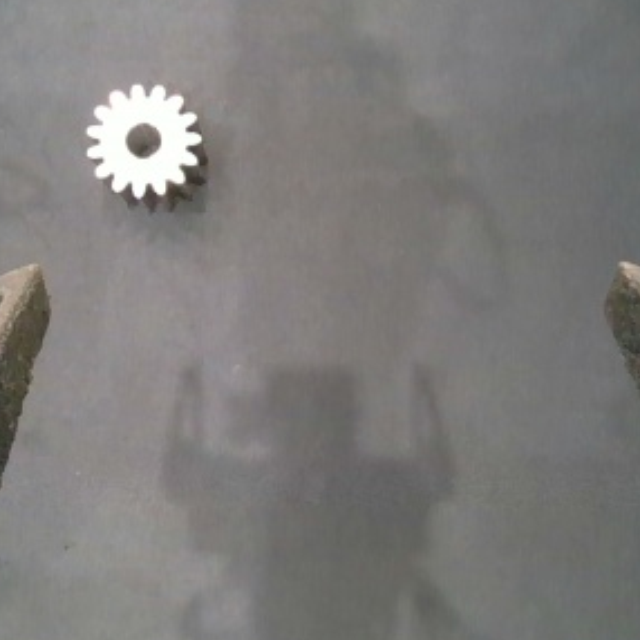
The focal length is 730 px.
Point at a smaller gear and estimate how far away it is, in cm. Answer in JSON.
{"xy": [148, 151], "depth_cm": 32.9}
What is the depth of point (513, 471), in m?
0.338
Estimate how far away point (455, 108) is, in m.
0.347
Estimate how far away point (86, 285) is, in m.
0.345
